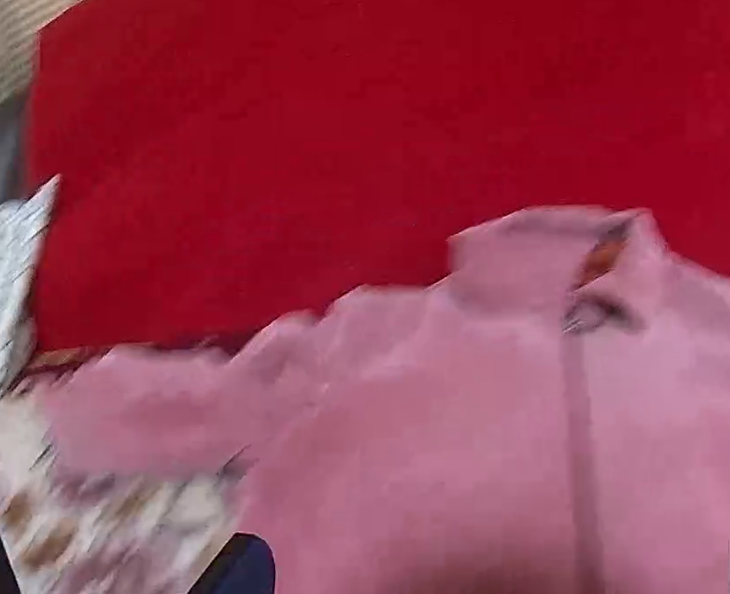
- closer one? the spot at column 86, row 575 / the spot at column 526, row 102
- Out of the spot at column 86, row 575 and the spot at column 526, row 102, closest to the camera is the spot at column 86, row 575.
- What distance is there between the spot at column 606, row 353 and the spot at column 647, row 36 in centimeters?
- The real-world distance between the spot at column 606, row 353 and the spot at column 647, row 36 is approximately 35 centimeters.
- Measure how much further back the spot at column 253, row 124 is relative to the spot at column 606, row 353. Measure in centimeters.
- The difference in camera distance, the spot at column 253, row 124 minus the spot at column 606, row 353, is 22 centimeters.
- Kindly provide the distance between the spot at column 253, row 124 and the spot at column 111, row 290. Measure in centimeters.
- distance from the spot at column 253, row 124 to the spot at column 111, row 290 is roughly 25 centimeters
